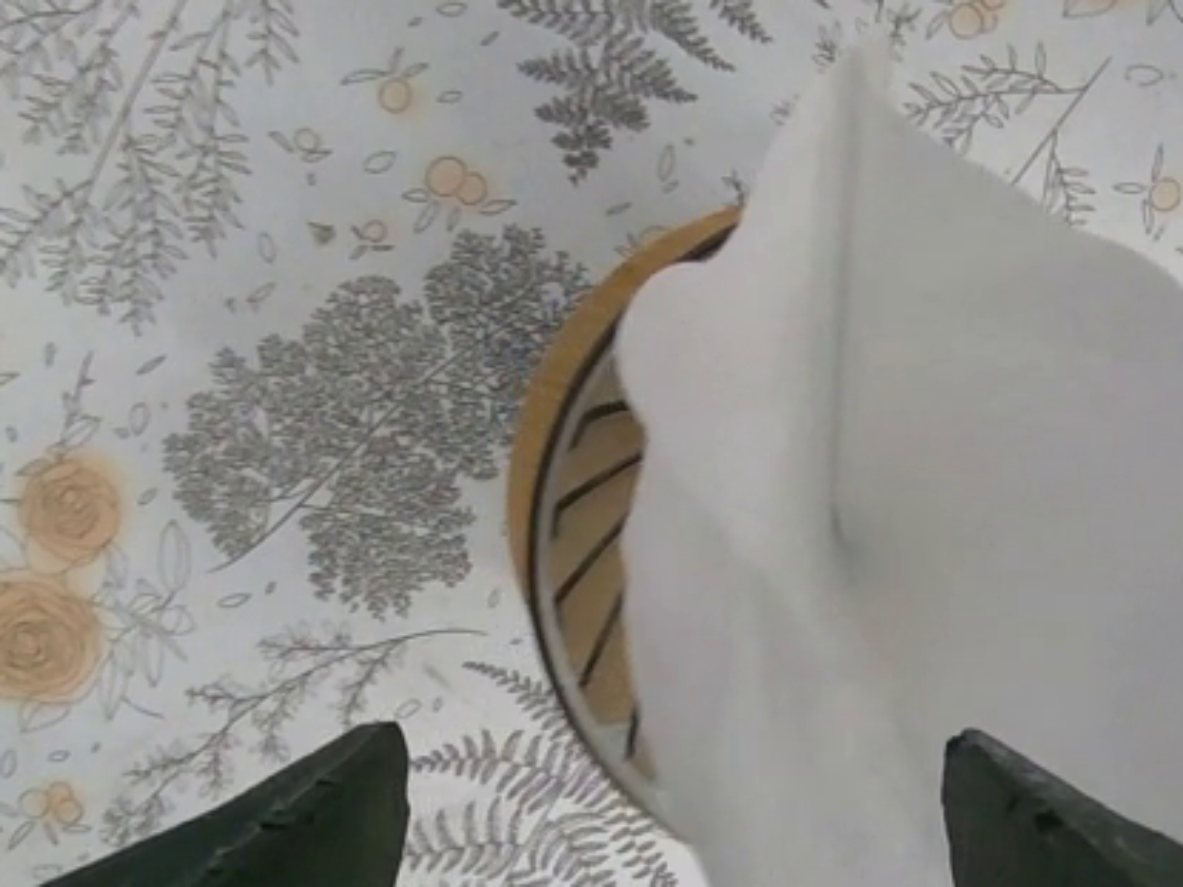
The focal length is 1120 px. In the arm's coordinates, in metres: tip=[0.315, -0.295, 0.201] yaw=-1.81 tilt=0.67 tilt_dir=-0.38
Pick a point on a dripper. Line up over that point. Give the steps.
Dripper: pixel (574, 523)
Where the gripper would land: (605, 540)
Error right in the image: about -0.012 m
Error up in the image: about 0.027 m
Image right, in the arm's axes = (cos(yaw), sin(yaw)) = (cos(-1.81), sin(-1.81)) = (-0.237, -0.972)
Image up, in the arm's axes = (-sin(yaw), cos(yaw)) = (0.972, -0.237)
Move = error right * image right + error up * image up = -0.012 * (-0.237, -0.972) + 0.027 * (0.972, -0.237) = (0.029, 0.005) m
New position = tip + move = (0.315, -0.295) + (0.029, 0.005) = (0.344, -0.290) m
Distance to move = sqrt(0.029^2 + 0.005^2) = 0.029 m
Lined up to begin with (within 0.02 m)? 0.029 >= 0.02, so no
